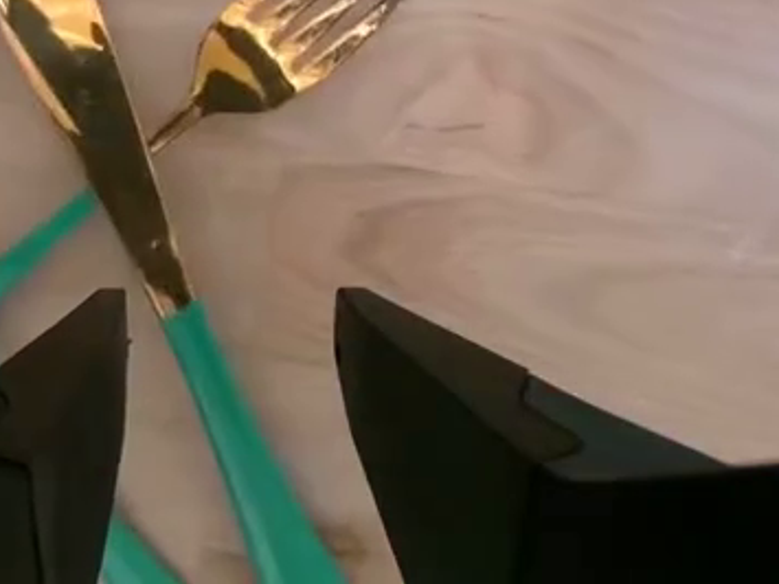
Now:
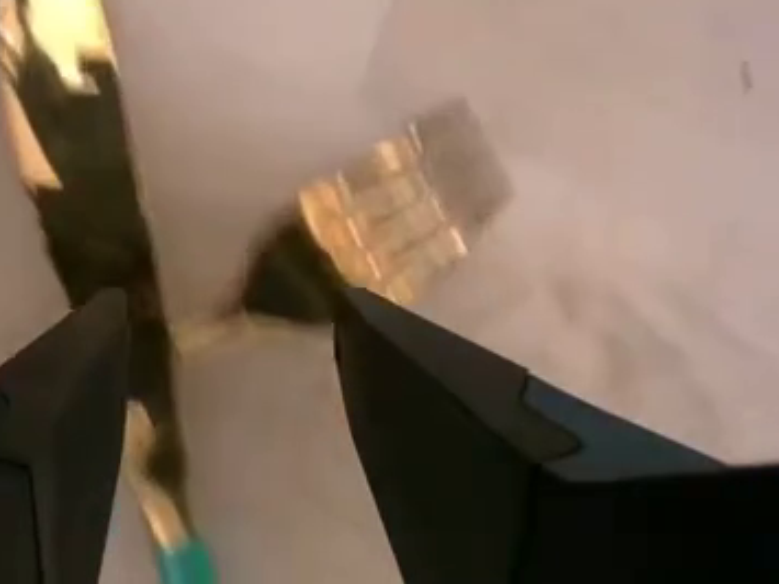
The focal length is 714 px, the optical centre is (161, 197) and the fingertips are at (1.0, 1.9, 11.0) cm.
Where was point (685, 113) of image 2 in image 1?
out of view
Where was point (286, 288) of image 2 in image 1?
[232, 83]
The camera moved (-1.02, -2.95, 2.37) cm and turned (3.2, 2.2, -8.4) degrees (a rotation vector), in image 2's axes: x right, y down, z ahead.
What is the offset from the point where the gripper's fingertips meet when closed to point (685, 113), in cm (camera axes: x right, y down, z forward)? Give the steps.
Match in image 1: out of view, so can't triangulate
Depth by eye ~ 13.3 cm
Right of the camera = (x - centre x) * depth / focal length = (685 - 161) * 13.3 / 714 = 9.8 cm
Down from the camera = (y - centre y) * depth / focal length = (113 - 197) * 13.3 / 714 = -1.6 cm
Offset = (right, down, depth) - fingertips = (9.8, -1.6, 13.3) - (1.0, 1.9, 11.0) = (8.8, -3.5, 2.3) cm
Between the fingers? no
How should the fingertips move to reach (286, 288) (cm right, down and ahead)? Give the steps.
Match in image 1: (232, 83)
Lens distortion: small
With the camera's turn undone = (232, 83) rotated by (-3.2, -2.2, 8.4) degrees = (217, 133)
Disparity in y = 133 - 288 = -155 px
Pixels from centre = 133 - 197 = -64 px
Depth = (focal length * move down - pixels from centre * move ahead) / disparity = (714 * (-2.95) - (-64) * 2.37) / (-155) = (-2106.3 - (-151.68)) / (-155) = -1954.62 / (-155) = 12.6 cm
Right of the camera = (x - centre x) * depth / focal length = (286 - 161) * 12.6 / 714 = 2.2 cm
Down from the camera = (y - centre y) * depth / focal length = (288 - 197) * 12.6 / 714 = 1.6 cm
Offset = (right, down, depth) - fingertips = (2.2, 1.6, 12.6) - (1.0, 1.9, 11.0) = (1.2, -0.3, 1.6) cm
Between the fingers? no
